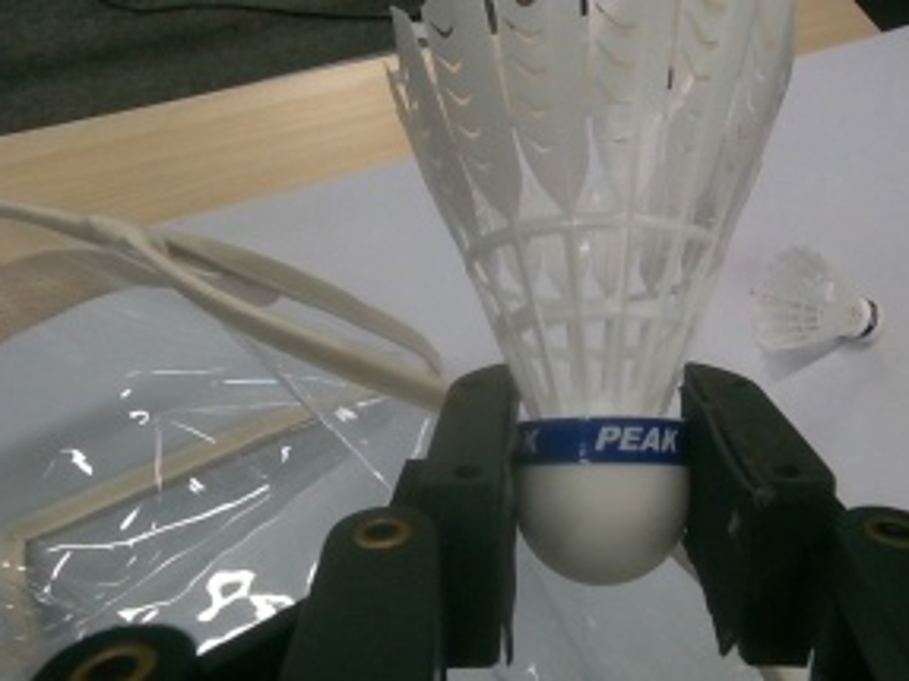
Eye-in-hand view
1. What would you say the width of the white plastic shuttlecock at pixel (809, 308) is? Measure in mm. Leave out the unit.
57
